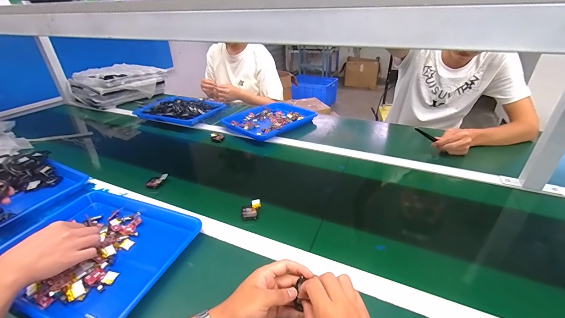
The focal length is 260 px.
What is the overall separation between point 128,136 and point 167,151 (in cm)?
22.3

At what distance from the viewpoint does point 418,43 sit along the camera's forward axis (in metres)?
0.269

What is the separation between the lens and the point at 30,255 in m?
0.383

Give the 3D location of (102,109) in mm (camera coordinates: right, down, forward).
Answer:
(-811, -224, 1168)

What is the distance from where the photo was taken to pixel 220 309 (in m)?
0.343

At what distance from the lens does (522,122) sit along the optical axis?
80.0cm

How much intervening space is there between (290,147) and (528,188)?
627mm

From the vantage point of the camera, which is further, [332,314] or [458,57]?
[458,57]

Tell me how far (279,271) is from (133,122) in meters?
1.192

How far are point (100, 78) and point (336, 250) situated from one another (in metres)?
1.225

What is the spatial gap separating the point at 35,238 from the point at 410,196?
1.132m

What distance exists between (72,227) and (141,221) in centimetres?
12.0

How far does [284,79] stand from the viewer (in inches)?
99.52

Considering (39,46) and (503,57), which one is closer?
(503,57)

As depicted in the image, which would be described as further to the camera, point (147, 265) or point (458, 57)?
point (458, 57)

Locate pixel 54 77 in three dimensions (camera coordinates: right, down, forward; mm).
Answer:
(-1195, -428, 1356)

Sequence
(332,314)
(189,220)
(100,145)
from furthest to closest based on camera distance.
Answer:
(100,145), (189,220), (332,314)

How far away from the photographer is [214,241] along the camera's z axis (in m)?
0.508

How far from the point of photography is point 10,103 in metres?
1.473

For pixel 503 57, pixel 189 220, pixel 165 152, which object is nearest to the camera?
pixel 189 220

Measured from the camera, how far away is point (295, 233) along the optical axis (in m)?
0.539

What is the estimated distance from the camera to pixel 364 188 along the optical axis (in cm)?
109.6

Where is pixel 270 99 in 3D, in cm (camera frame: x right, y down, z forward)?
(-5.8, -28.8, 124.8)
